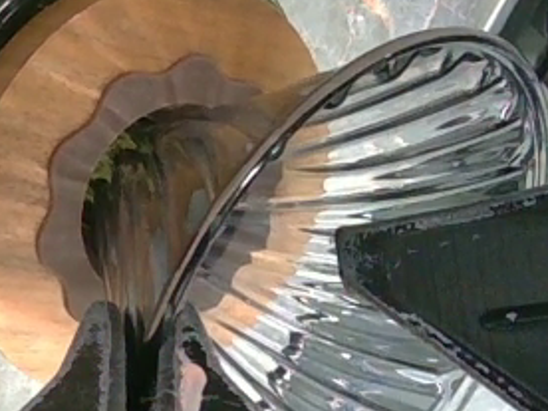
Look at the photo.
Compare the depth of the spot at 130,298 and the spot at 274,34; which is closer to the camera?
The spot at 130,298 is nearer the lens.
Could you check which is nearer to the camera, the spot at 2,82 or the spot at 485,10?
That's the spot at 2,82.
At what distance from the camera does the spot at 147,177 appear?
That's 168 mm.
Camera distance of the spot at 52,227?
Estimated at 169 mm.
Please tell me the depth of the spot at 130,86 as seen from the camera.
That's 171 mm.
